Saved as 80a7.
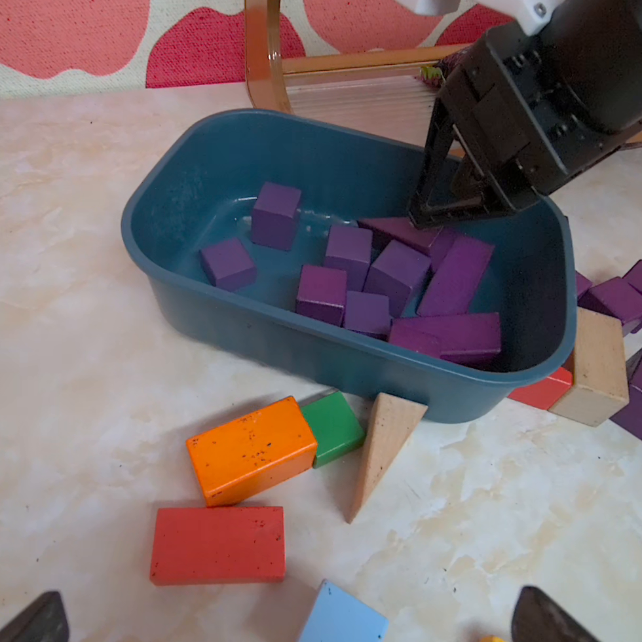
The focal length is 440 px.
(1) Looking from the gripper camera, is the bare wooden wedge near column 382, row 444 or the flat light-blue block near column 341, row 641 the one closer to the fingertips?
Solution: the flat light-blue block
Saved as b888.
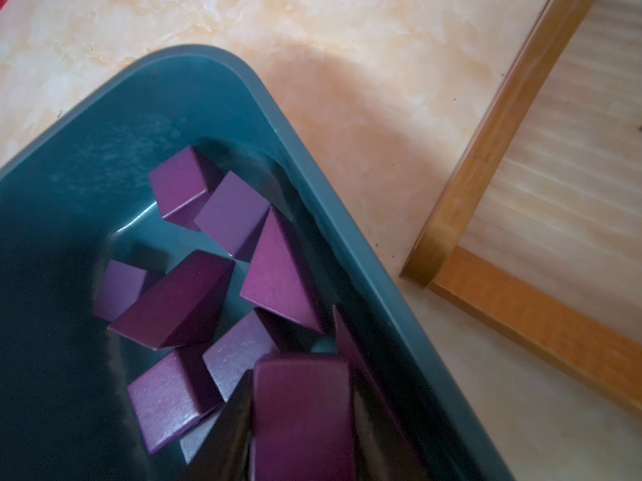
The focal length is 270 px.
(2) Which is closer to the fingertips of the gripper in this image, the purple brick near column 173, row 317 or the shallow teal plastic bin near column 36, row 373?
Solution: the purple brick
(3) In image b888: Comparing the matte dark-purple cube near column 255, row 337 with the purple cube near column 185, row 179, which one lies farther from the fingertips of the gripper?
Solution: the purple cube
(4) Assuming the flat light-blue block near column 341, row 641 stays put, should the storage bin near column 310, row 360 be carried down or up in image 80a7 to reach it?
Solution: down
